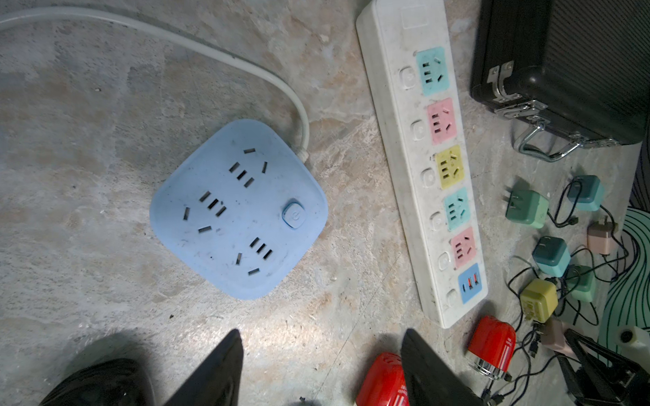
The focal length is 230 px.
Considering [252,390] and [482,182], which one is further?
[482,182]

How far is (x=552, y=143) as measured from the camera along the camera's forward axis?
0.358 m

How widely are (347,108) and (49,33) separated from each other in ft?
0.648

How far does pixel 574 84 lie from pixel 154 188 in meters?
0.403

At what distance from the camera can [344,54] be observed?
20.8 cm

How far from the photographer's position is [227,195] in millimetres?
149

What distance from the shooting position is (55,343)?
0.142m

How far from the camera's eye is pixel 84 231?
0.469 feet

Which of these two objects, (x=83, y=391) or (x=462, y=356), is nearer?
(x=83, y=391)

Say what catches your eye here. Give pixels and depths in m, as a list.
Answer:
- red shaver [382,381]: 0.228 m
- blue square socket [239,210]: 0.152 m

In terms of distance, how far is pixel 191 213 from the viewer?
14.1cm

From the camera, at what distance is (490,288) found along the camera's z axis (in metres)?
0.326

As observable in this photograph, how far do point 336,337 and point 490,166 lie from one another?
275 mm

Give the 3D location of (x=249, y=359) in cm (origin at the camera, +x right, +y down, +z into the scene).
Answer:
(-6.4, 12.4, 19.3)

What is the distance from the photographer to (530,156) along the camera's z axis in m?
0.330

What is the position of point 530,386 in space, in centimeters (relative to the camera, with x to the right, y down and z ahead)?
(35.0, 29.3, 39.2)

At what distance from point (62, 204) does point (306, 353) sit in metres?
0.208

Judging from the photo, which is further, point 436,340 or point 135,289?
point 436,340
